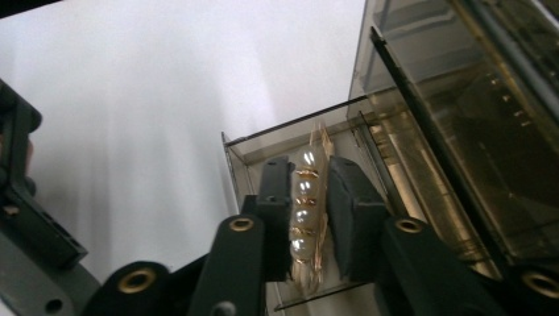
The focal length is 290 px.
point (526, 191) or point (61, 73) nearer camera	point (526, 191)
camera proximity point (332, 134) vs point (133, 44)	point (332, 134)
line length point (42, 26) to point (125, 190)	16.5cm
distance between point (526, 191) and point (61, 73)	26.0cm
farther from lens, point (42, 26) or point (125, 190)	point (42, 26)
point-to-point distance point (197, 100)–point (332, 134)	8.7cm
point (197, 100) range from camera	17.9cm
